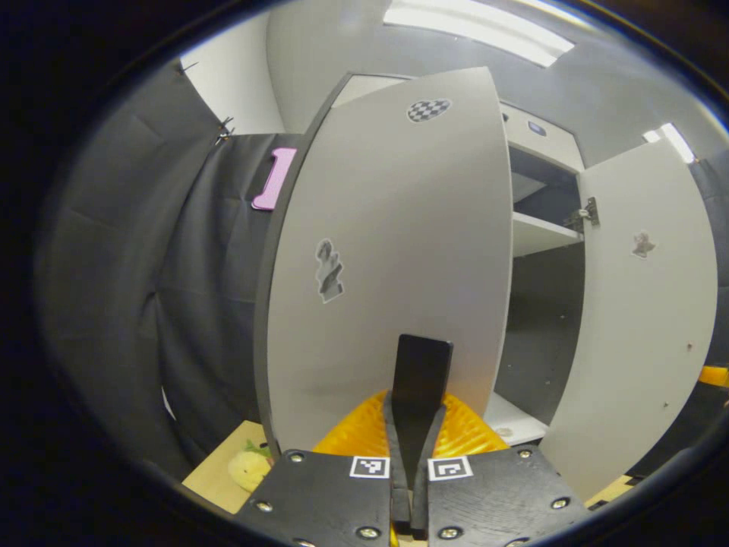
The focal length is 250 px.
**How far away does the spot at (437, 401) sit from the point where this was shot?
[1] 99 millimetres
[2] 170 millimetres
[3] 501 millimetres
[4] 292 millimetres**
1

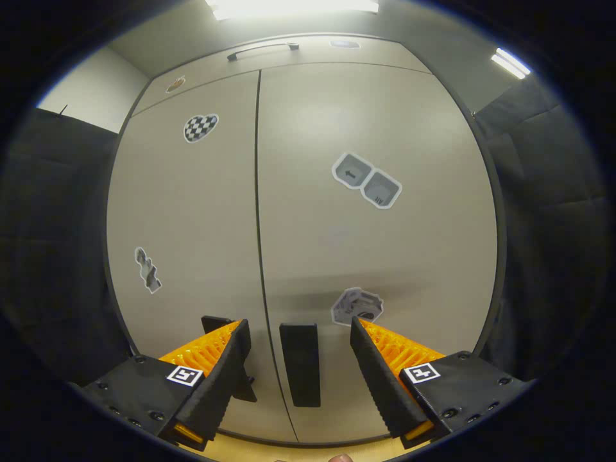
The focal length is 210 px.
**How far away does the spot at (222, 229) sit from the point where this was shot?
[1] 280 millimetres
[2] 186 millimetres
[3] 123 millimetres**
2

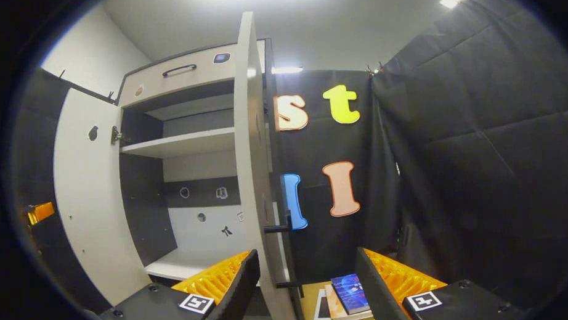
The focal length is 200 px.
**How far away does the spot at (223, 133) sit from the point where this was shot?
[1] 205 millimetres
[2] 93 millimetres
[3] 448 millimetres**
3

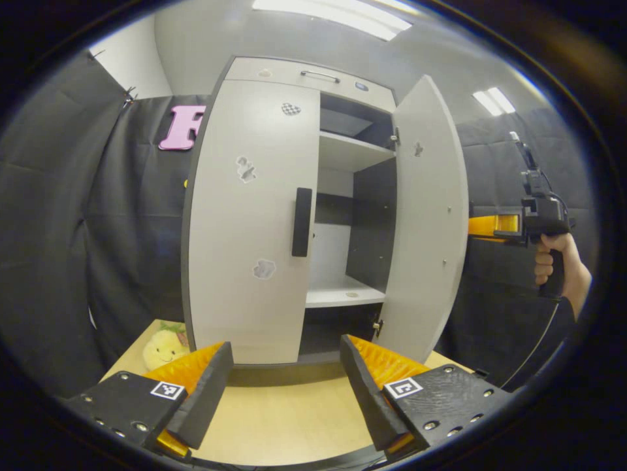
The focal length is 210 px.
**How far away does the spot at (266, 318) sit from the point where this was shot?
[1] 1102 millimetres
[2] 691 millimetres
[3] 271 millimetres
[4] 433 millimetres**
4

